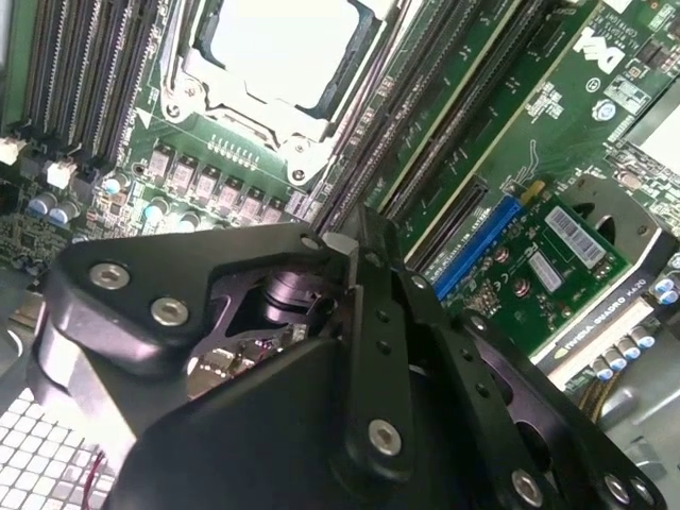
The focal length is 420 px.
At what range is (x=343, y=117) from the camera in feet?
0.543

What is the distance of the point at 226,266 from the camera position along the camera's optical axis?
92 millimetres

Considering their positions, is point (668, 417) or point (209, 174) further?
point (668, 417)

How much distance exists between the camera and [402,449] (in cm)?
6.4

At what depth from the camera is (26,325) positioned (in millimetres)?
192

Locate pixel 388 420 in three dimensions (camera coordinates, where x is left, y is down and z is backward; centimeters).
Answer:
(-0.8, 2.7, -6.8)

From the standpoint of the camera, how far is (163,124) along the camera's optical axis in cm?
17.1

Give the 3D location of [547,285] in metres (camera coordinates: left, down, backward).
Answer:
(-0.071, 0.011, -0.142)

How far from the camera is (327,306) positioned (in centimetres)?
12.0

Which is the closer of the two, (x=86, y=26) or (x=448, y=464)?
(x=448, y=464)

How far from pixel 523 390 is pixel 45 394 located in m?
0.105

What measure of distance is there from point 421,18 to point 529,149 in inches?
2.71

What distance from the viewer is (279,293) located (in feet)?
0.372

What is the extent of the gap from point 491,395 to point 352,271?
1.92 inches

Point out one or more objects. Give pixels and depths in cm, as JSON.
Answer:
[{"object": "socket", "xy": [282, 53], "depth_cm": 15.0}]

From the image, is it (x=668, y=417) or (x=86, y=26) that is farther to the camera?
(x=668, y=417)

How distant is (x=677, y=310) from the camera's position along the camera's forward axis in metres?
0.201

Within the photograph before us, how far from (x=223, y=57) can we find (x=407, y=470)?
0.146m
